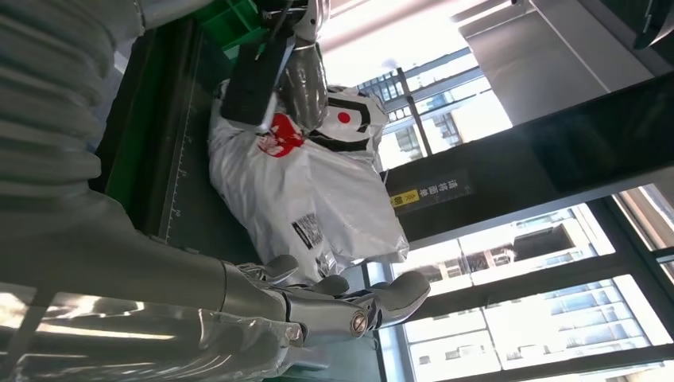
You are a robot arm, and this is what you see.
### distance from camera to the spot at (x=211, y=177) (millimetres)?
Looks like 364 mm.

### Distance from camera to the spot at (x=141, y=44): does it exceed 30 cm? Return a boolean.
True

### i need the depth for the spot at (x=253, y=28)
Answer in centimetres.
Its depth is about 50.3 cm.

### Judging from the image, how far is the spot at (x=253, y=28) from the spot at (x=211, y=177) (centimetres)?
They're about 26.7 cm apart.

